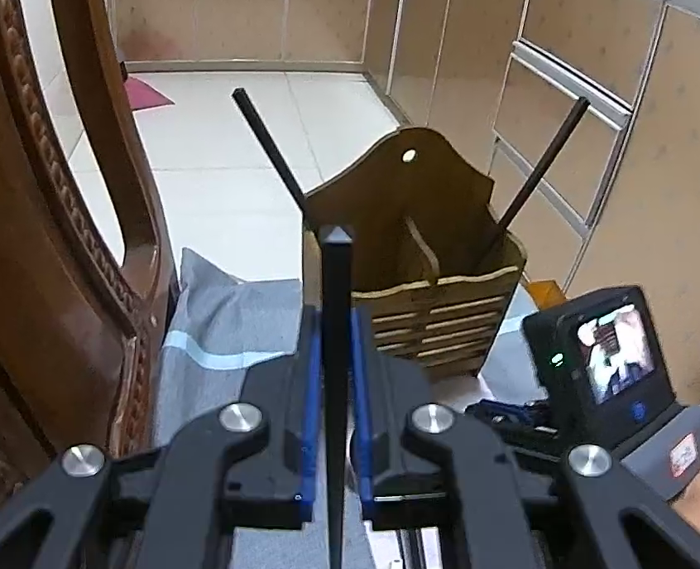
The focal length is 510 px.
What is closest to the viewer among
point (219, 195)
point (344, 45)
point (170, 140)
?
point (219, 195)

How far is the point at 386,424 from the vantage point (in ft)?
0.286

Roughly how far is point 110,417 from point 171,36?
208.0 centimetres

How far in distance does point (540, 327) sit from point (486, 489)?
0.636ft

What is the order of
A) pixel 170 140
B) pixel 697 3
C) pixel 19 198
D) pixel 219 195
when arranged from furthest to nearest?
pixel 170 140 → pixel 219 195 → pixel 697 3 → pixel 19 198

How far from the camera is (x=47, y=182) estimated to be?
201 mm

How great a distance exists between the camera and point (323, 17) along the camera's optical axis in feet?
6.487

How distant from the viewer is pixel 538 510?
0.071 metres

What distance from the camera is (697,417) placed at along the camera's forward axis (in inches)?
8.94

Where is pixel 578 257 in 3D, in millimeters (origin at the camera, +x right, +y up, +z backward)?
(446, 38, -926)

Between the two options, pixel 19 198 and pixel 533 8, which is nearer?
pixel 19 198

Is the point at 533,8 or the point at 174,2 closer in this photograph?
the point at 533,8

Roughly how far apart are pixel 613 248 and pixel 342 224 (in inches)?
26.96

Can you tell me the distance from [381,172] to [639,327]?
0.191m

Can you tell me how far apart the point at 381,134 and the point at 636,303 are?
62.20 inches

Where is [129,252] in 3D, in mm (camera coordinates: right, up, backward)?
(-166, 20, -361)

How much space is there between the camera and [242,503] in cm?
7.2

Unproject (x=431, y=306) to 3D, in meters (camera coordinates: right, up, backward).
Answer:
(0.054, -0.015, -0.336)

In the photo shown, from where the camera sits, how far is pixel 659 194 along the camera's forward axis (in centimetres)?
70.5

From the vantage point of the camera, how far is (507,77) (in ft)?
3.499

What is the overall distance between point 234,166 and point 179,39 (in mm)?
893

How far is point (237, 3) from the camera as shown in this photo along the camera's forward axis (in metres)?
1.852
